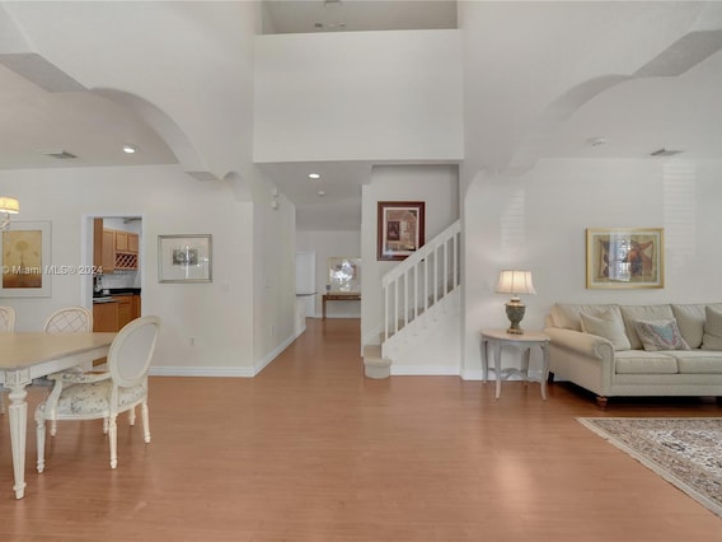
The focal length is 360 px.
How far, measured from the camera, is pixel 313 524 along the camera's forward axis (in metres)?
1.81

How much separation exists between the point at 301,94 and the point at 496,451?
4.25 m

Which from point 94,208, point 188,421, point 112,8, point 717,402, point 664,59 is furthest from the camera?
point 94,208

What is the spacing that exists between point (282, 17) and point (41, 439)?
20.5 feet

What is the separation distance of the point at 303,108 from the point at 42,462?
4.11m

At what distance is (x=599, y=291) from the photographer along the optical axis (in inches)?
174

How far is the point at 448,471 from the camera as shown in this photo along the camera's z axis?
2329 mm

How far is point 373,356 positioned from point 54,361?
311 centimetres

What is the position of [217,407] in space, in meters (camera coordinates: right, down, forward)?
(-1.36, 1.30, 3.37)

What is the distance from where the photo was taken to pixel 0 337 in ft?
8.86

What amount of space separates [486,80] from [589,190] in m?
1.87

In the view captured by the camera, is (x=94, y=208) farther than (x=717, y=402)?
Yes

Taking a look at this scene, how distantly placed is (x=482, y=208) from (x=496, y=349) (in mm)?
1667

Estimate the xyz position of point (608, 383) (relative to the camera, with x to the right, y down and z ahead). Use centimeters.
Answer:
(227, 104, 342)

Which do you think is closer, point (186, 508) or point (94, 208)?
point (186, 508)

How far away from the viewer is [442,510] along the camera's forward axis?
1.95 meters

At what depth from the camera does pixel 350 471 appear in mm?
2300

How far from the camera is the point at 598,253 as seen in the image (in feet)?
14.5

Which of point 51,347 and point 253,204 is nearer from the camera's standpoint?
point 51,347

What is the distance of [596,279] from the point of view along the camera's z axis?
440 centimetres

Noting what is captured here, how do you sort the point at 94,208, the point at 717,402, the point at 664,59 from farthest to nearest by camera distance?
the point at 94,208
the point at 717,402
the point at 664,59

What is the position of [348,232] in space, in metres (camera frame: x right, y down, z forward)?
(-0.37, -1.13, 10.52)

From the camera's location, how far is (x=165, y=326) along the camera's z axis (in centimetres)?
447
